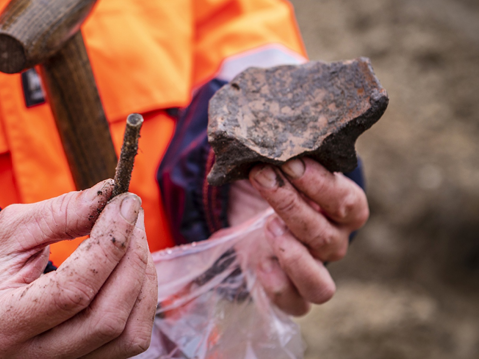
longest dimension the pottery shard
about 6.0 inches

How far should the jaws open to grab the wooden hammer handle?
about 1.7 inches

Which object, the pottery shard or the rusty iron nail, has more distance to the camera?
the pottery shard

